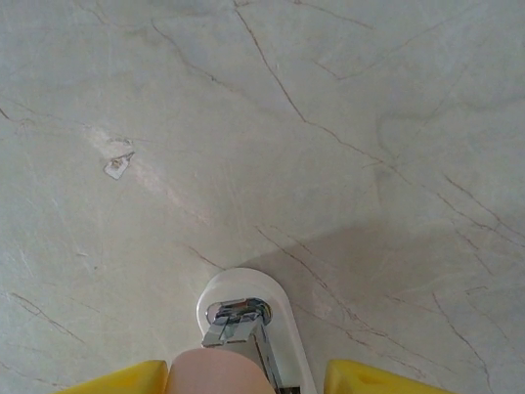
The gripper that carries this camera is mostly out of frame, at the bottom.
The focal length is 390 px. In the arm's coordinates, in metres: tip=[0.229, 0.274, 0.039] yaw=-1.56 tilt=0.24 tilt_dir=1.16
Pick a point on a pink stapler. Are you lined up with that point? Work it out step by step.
Pink stapler: pixel (239, 391)
Going straight down, the gripper lands at: (245, 380)
Offset right in the picture: about 0.001 m
Offset up in the picture: about 0.007 m, after correcting for the viewing angle (in raw pixels, the point is below the landing spot)
Picture right, in the arm's axes = (cos(yaw), sin(yaw)) = (cos(-1.56), sin(-1.56)) = (0.011, -1.000)
Picture up, in the arm's axes = (-sin(yaw), cos(yaw)) = (1.000, 0.011)
Move = offset right * picture right + offset up * picture up = 0.001 * (0.011, -1.000) + 0.007 * (1.000, 0.011) = (0.007, -0.001) m
New position = tip + move = (0.229, 0.274) + (0.007, -0.001) = (0.236, 0.273) m
Distance to move = sqrt(0.007^2 + (-0.001)^2) = 0.007 m
Lined up (within 0.02 m)? 0.007 < 0.02, so yes
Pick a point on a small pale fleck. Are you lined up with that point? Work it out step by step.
Small pale fleck: pixel (118, 166)
Going straight down, the gripper lands at: (245, 380)
Offset right in the picture: about -0.044 m
Offset up in the picture: about 0.045 m
Picture right, in the arm's axes = (cos(yaw), sin(yaw)) = (cos(-1.56), sin(-1.56)) = (0.011, -1.000)
Picture up, in the arm's axes = (-sin(yaw), cos(yaw)) = (1.000, 0.011)
Move = offset right * picture right + offset up * picture up = -0.044 * (0.011, -1.000) + 0.045 * (1.000, 0.011) = (0.045, 0.044) m
New position = tip + move = (0.229, 0.274) + (0.045, 0.044) = (0.274, 0.318) m
Distance to move = sqrt(0.045^2 + 0.044^2) = 0.063 m
Lined up (within 0.02 m)? 0.063 >= 0.02, so no
